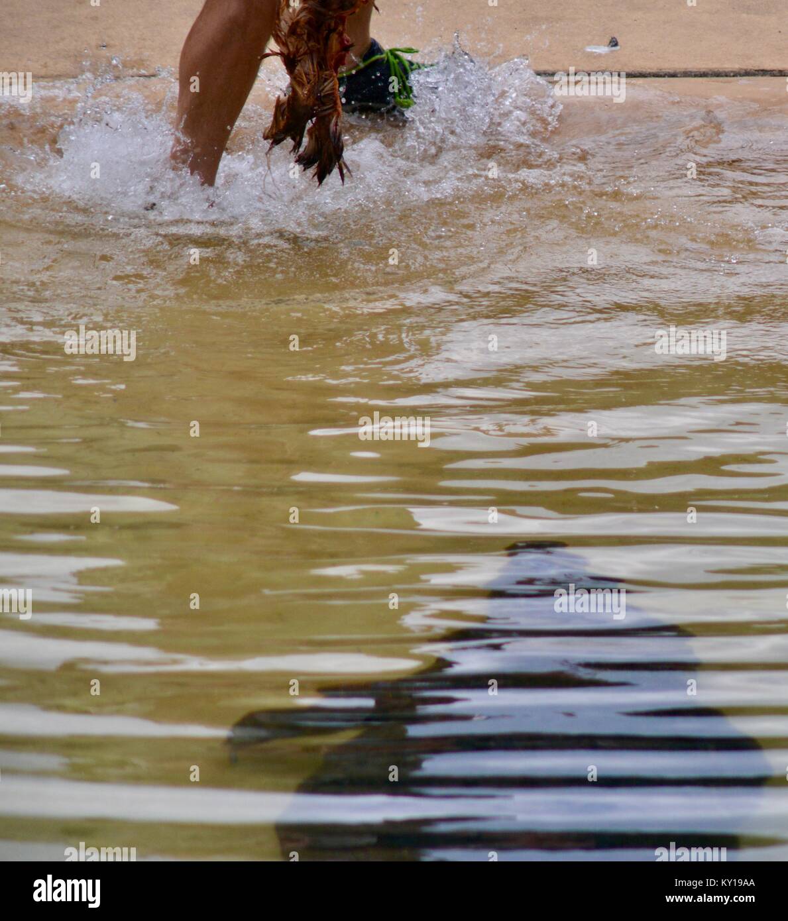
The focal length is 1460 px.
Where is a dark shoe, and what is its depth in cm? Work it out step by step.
Location: (379, 81)
Endpoints: (342, 105), (415, 52)
Apparent span = sqrt((415 - 342)^2 + (105 - 52)^2) = 90 px
Actual span ≈ 17.0 cm
Depth = focal length * actual span / apparent span = 1460 * 17.0 / 90 = 275.8 cm
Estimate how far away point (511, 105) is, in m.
2.795
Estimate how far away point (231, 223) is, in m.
2.319
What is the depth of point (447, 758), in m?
1.520
